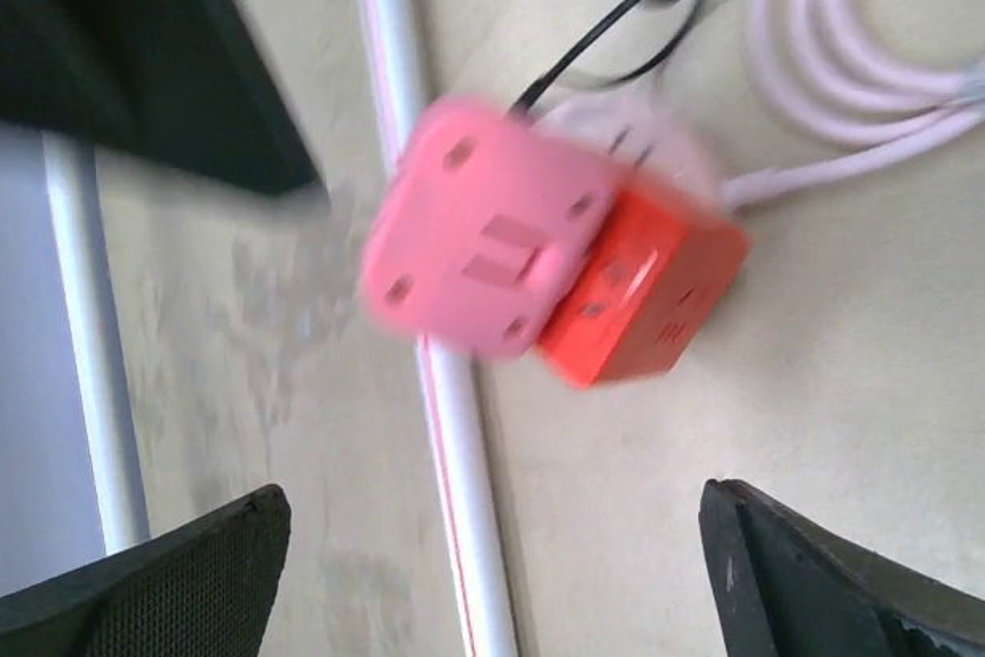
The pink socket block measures 56 millimetres across.
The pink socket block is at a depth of 177 millimetres.
